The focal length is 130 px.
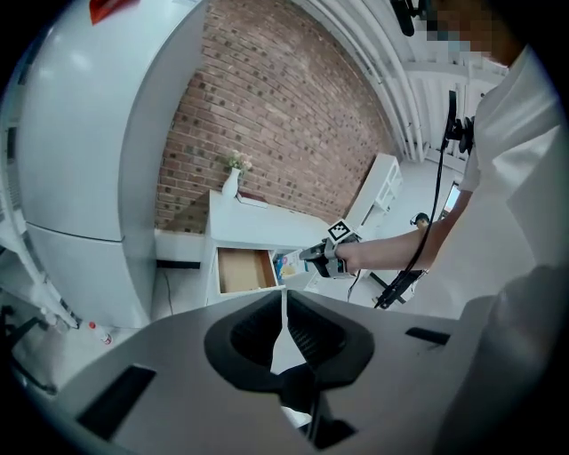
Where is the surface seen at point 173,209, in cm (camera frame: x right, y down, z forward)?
(-88.5, -14.0, 86.2)

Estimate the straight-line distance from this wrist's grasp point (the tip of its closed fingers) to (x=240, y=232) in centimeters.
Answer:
54.8

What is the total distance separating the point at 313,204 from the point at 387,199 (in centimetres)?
159.9

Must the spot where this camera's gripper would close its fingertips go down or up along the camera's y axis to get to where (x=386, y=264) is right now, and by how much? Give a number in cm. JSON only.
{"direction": "down", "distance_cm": 3.7}

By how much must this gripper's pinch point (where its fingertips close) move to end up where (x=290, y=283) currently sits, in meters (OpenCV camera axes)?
(0.027, 0.573, 1.322)

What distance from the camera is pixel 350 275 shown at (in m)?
0.342

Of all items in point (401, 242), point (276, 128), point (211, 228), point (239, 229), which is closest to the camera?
point (401, 242)

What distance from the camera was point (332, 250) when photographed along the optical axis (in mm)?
369

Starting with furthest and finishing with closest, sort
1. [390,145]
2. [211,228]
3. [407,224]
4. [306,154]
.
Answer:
[407,224], [390,145], [306,154], [211,228]

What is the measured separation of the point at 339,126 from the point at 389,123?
148.3 cm

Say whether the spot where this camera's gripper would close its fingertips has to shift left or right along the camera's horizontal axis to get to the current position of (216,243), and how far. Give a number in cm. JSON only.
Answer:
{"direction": "left", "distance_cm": 31.4}

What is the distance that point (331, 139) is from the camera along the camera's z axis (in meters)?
1.274

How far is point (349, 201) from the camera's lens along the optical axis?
6.721ft

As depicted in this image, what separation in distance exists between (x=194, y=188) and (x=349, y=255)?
1.089 metres

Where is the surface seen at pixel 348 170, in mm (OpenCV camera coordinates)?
(847, -784, 1667)

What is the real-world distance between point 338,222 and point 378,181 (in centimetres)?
191.5

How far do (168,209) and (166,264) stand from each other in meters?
0.547

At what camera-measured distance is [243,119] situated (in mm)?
798

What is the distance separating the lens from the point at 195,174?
32.74 inches

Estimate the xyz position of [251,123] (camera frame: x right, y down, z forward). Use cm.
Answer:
(-26.9, -78.1, 83.9)

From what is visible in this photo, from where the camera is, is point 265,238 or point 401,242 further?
point 265,238

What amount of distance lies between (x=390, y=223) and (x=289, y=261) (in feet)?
10.633

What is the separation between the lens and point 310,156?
126.2cm

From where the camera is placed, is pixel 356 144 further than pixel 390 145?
No

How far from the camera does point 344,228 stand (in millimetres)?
378

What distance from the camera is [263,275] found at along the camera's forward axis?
774 millimetres
